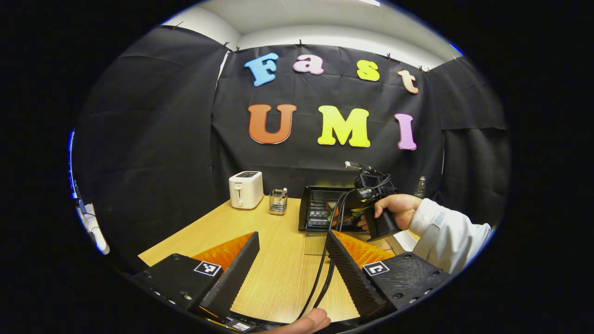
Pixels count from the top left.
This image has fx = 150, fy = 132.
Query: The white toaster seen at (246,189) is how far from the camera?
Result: 60.4 cm.
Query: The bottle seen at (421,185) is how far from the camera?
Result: 51.0 cm.
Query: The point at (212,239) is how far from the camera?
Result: 37.2 cm.
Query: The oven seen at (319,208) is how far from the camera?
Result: 57.3 cm.
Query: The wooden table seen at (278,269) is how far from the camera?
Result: 29.4 cm.
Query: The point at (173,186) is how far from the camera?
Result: 60.0 cm.
